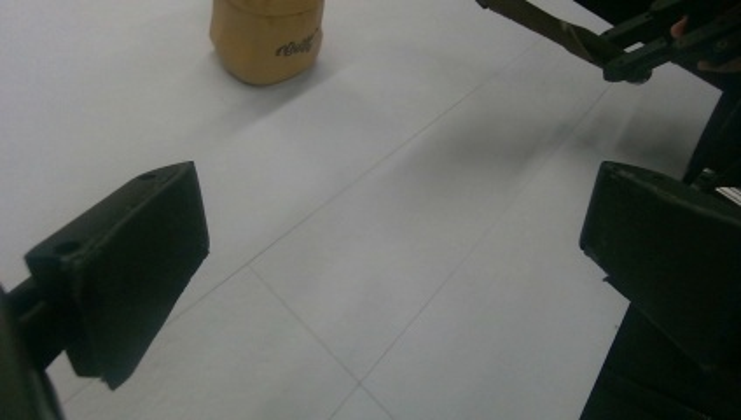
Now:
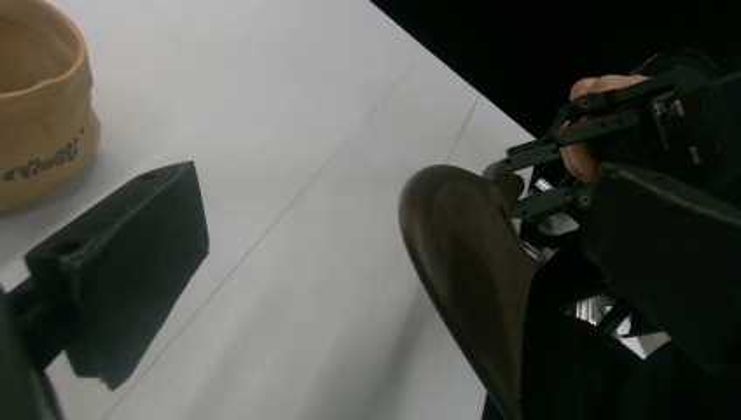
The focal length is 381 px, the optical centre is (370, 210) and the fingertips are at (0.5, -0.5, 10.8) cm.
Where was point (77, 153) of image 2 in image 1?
[311, 47]
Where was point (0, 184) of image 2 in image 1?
[273, 57]
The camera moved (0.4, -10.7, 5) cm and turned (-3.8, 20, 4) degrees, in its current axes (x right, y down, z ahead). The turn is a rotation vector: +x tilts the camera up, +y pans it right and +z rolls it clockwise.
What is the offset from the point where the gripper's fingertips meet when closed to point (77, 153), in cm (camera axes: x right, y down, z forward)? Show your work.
Match in image 1: (311, 47)
Lens distortion: small
Corrected for the turn = (311, 47) rotated by (3.8, -20, -4) degrees = (141, 1)
Shift in y = 1 − 153 = -152 px
Pixels from centre = 1 − 210 = -209 px
Depth = (focal length × move down − pixels from centre × move ahead) ÷ shift = (381 × (-10.7) − (-209) × 5) ÷ (-152) = (-4076.7 − (-1045)) ÷ (-152) = -3031.7 ÷ (-152) = 19.9 cm
Right of the camera ≈ -15.5 cm
Down from the camera ≈ -3.0 cm
Offset = (right, down, depth) − fingertips = (-15.5, -3.0, 19.9) − (0.5, -0.5, 10.8) = (-16.0, -2.5, 9.1) cm
Between the fingers? no
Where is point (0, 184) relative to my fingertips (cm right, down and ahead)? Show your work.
Match in image 1: (273, 57)
Lens distortion: small
Corrected for the turn = (273, 57) rotated by (3.8, -20, -4) degrees = (89, 9)
Shift in y = 9 − 184 = -175 px
Pixels from centre = 9 − 210 = -201 px
Depth = (focal length × move down − pixels from centre × move ahead) ÷ shift = (381 × (-10.7) − (-201) × 5) ÷ (-175) = (-4076.7 − (-1005)) ÷ (-175) = -3071.7 ÷ (-175) = 17.6 cm
Right of the camera ≈ -17.3 cm
Down from the camera ≈ -1.2 cm
Offset = (right, down, depth) − fingertips = (-17.3, -1.2, 17.6) − (0.5, -0.5, 10.8) = (-17.8, -0.7, 6.8) cm
Between the fingers? no
